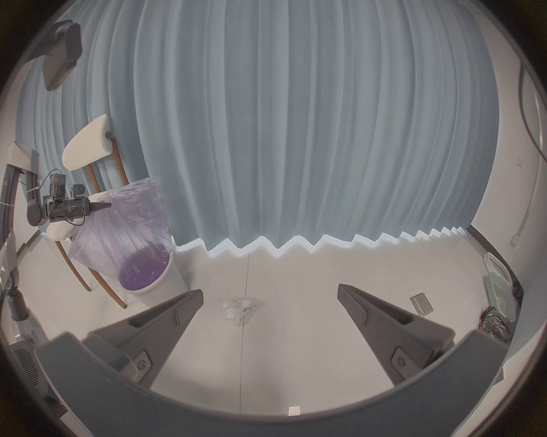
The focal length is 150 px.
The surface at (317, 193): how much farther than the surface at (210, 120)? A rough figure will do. Something like 15cm.
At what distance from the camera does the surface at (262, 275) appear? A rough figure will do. Maybe 67cm.
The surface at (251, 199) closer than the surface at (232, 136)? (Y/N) N
